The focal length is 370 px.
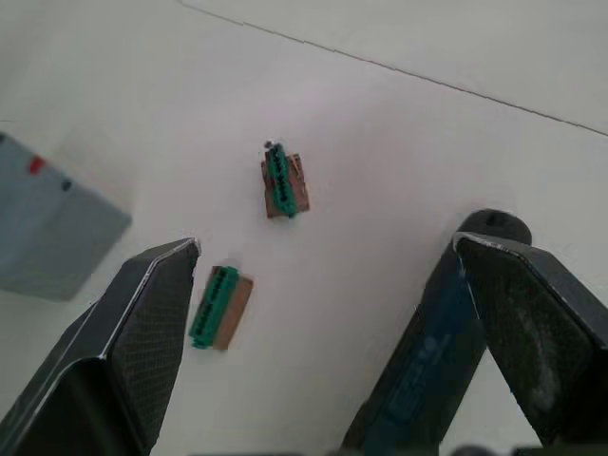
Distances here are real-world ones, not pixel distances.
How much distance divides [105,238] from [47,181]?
0.05 m

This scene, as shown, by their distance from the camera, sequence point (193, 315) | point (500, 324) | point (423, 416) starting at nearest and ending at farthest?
point (500, 324) → point (423, 416) → point (193, 315)

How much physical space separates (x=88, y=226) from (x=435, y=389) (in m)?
0.20

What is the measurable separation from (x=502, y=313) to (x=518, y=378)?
13mm

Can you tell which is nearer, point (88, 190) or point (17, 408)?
point (17, 408)

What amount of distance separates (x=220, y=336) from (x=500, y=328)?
14.6 cm

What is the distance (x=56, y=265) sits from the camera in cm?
20.8

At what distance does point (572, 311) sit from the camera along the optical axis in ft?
0.20

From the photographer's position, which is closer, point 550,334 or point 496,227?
point 550,334

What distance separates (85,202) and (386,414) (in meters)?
0.18

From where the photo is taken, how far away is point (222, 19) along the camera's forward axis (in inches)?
11.56

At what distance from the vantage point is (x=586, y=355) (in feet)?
0.19

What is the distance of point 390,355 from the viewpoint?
18.3 centimetres

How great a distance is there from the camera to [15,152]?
197 millimetres

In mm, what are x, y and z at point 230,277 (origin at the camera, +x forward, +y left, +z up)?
(196, 38, -28)

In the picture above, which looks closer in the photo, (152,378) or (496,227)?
(152,378)

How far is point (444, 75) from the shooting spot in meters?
0.24

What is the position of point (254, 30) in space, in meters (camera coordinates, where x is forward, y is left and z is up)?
(0.284, 0.038, 0.147)

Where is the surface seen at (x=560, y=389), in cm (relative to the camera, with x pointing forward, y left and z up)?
(6.4, -4.4, -2.8)

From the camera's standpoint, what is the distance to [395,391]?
15.6 centimetres

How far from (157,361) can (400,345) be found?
12.3 centimetres

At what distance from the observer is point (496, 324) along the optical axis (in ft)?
0.28

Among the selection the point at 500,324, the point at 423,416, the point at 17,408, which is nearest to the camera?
the point at 17,408
